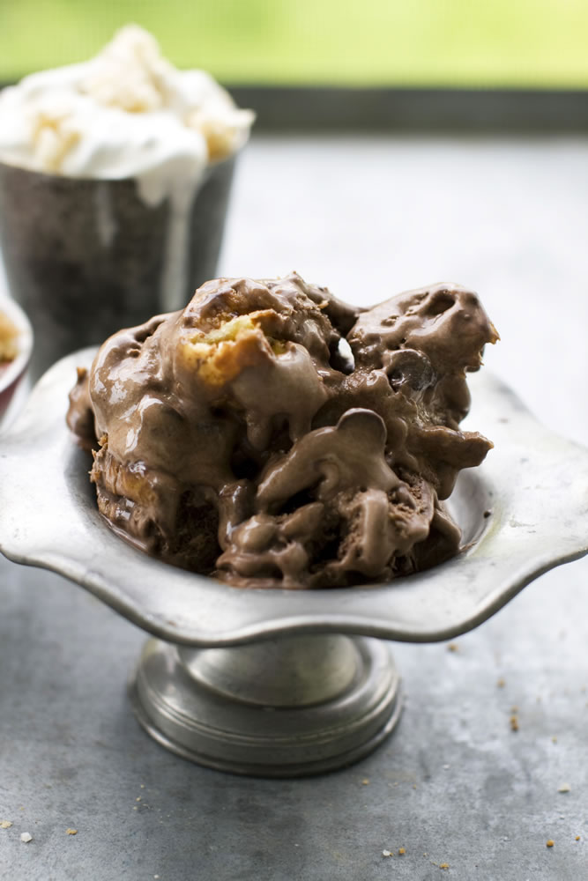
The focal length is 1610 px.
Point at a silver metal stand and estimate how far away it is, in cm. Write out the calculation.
Pixel: (270, 701)
Edge pixels: (132, 704), (399, 701)
Span in pixels = √((399 − 132)² + (704 − 701)²) = 267 px
Physical span ≈ 6.8 cm
Depth = focal length × physical span ÷ span in pixels = 1610 × 6.8 ÷ 267 = 41.0 cm
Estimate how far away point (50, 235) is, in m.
0.54
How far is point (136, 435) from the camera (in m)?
0.37
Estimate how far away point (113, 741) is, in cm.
41.3
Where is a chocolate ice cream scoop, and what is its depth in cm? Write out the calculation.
Pixel: (286, 432)
Edge pixels: (82, 442), (466, 410)
Span in pixels = √((466 − 82)² + (442 − 410)²) = 385 px
Physical span ≈ 8.8 cm
Depth = focal length × physical span ÷ span in pixels = 1610 × 8.8 ÷ 385 = 36.8 cm
